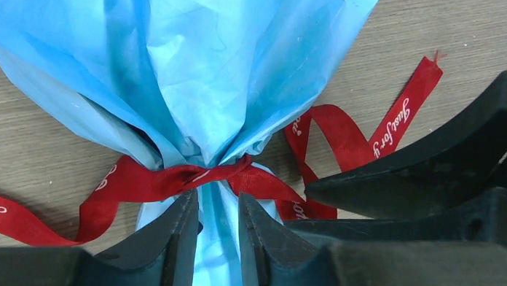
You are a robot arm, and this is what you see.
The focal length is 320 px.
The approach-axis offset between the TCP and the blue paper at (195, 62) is four centimetres.
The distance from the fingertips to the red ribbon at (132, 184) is four centimetres.
